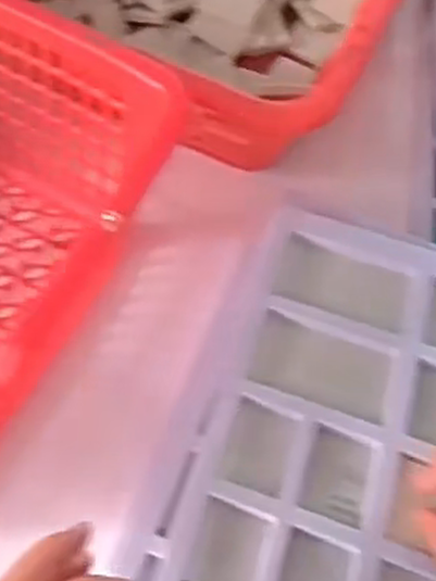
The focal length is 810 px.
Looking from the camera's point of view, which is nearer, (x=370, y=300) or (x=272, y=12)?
(x=370, y=300)

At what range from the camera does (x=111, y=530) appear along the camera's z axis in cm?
55.3

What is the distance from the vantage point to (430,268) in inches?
23.25

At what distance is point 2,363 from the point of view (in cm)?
42.0

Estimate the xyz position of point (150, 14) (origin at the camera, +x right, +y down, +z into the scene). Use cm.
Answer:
(-6.1, -24.9, 71.1)

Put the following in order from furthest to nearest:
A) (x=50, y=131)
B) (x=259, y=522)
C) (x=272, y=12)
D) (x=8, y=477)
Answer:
1. (x=272, y=12)
2. (x=50, y=131)
3. (x=8, y=477)
4. (x=259, y=522)

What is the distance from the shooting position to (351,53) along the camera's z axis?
0.59 meters

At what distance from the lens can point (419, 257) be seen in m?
0.59

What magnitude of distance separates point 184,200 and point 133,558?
28.1 centimetres

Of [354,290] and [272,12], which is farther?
[272,12]

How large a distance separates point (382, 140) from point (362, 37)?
0.488ft

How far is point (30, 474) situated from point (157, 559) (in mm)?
120

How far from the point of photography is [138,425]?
1.924 ft

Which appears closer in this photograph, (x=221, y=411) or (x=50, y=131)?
(x=221, y=411)

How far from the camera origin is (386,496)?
20.35 inches

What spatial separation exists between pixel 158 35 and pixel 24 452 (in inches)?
15.03

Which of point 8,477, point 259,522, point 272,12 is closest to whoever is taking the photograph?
point 259,522

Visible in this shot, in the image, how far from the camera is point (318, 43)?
0.73 metres

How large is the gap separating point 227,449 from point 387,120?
36.8 centimetres

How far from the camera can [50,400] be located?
0.59 m

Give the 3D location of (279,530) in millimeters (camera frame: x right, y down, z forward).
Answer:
(35, 137, 498)

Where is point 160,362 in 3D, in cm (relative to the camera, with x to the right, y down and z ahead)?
(-4.2, 5.1, 60.4)

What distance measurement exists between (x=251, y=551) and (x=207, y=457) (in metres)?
0.06
